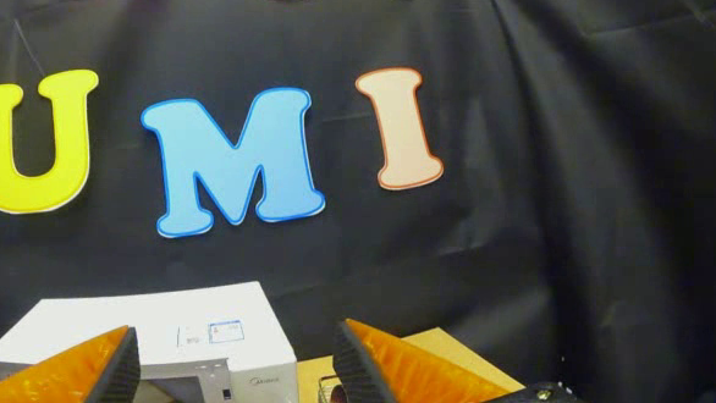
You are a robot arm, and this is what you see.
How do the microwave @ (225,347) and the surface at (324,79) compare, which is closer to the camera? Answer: the microwave @ (225,347)
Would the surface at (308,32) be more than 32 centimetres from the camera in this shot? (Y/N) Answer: Y
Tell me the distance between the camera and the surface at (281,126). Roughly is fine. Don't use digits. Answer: seventy-five centimetres
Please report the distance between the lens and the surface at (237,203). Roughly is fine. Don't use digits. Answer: seventy-two centimetres
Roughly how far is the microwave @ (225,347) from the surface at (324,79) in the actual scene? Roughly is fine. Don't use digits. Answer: sixty-two centimetres
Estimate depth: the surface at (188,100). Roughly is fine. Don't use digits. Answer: sixty-seven centimetres
